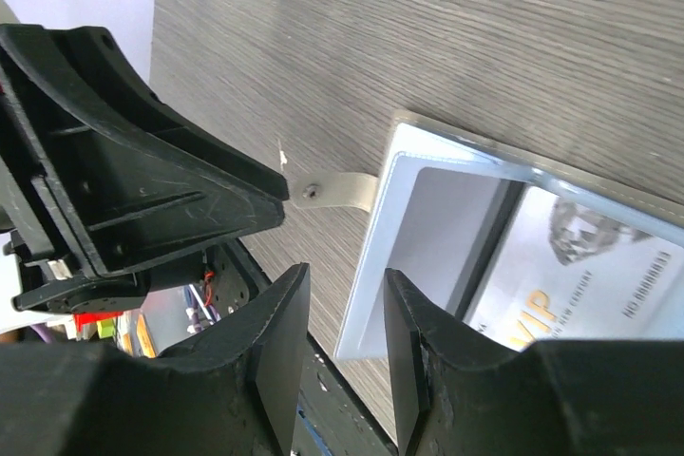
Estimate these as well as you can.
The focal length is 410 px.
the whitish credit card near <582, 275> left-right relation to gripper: Right.
